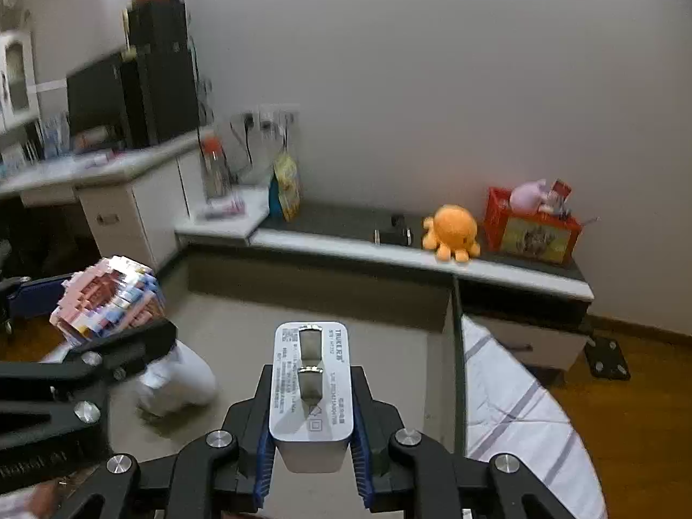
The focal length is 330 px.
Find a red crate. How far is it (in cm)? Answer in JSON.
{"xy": [537, 236], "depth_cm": 89.1}
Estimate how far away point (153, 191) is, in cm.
96.8
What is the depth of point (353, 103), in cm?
102.5
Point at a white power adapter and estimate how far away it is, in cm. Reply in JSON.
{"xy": [312, 391], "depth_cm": 9.1}
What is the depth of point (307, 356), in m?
0.10
